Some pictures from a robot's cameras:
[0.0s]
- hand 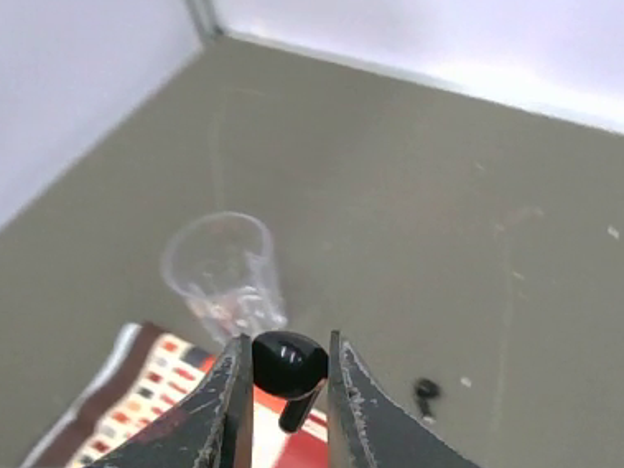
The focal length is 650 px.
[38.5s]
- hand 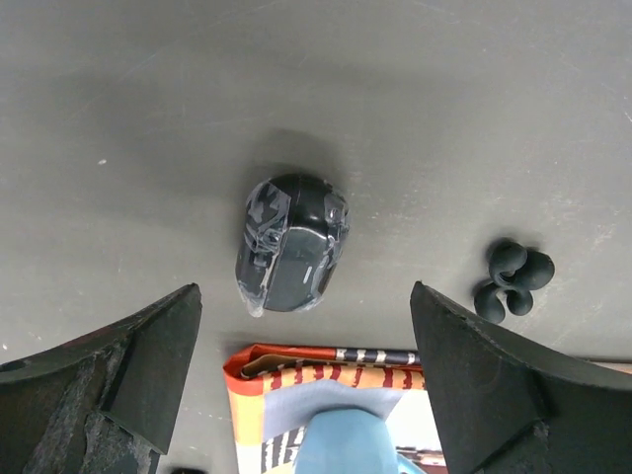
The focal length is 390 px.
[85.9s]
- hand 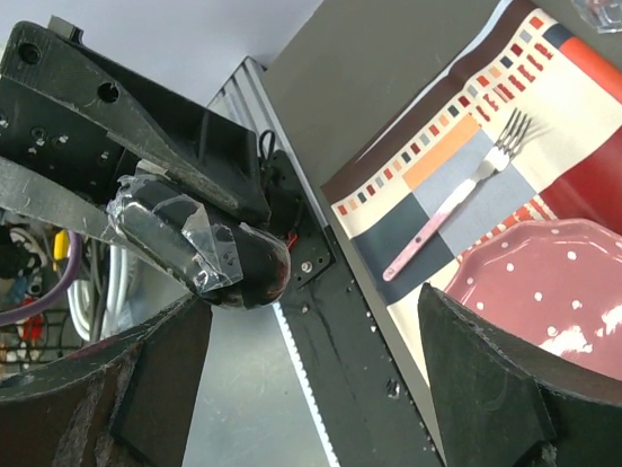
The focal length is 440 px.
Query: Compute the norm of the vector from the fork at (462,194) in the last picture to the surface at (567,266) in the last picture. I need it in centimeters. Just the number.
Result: 12.1
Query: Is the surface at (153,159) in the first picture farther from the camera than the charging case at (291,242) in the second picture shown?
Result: yes
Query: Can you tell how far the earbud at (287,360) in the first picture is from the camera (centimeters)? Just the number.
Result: 14.6
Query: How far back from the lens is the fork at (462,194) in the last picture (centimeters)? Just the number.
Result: 43.9
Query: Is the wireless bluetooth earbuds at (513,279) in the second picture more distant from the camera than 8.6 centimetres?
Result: yes
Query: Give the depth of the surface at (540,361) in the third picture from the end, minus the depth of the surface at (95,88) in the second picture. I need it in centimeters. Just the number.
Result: 34.7
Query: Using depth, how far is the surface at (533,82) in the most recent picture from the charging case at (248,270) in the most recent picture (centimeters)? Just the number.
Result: 39.4
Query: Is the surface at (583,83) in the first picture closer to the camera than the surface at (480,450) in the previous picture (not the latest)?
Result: no
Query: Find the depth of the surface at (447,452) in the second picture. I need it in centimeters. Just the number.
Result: 11.0
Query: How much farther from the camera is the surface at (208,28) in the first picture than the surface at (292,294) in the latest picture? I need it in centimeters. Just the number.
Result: 33.4
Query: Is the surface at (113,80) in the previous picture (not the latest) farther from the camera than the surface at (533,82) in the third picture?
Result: no
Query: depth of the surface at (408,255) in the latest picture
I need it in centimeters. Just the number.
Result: 46.7
